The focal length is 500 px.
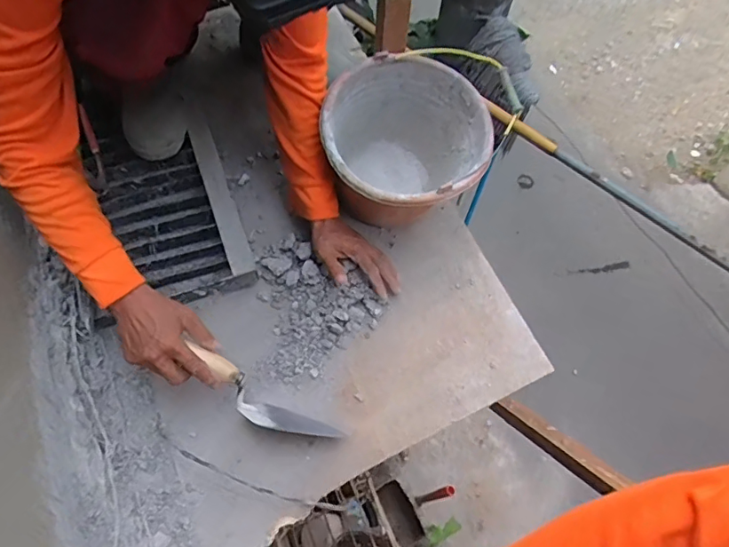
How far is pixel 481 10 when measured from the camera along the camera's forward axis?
1.647 meters

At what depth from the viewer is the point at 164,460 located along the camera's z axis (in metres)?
0.723

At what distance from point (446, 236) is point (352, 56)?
465 mm

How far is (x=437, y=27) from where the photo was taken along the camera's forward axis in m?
1.823

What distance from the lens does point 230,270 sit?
813 mm

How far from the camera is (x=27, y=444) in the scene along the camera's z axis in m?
0.551

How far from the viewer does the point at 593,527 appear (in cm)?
36.5

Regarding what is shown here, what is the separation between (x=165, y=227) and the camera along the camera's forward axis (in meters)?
0.861

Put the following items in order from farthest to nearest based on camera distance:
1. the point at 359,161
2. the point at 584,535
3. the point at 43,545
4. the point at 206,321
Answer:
1. the point at 359,161
2. the point at 206,321
3. the point at 43,545
4. the point at 584,535

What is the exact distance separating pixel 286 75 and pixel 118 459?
61.0cm

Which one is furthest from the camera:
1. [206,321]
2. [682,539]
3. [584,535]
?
[206,321]

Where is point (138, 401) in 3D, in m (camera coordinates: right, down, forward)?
(-0.339, 0.192, 0.756)

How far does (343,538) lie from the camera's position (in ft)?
4.016

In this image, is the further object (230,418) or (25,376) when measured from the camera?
(230,418)

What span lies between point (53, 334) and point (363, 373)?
457mm

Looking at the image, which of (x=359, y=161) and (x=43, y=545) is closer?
(x=43, y=545)

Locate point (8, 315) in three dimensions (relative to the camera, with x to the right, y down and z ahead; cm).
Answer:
(-43.5, 5.2, 61.6)

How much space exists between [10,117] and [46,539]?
47.1cm

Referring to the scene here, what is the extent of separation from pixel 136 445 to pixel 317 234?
0.408 metres

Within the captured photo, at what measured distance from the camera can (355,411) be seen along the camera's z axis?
79.3 cm

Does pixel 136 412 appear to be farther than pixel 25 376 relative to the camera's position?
Yes

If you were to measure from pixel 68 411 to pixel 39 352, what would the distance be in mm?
88

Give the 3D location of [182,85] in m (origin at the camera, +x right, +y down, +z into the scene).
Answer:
(-0.330, -0.340, 0.914)
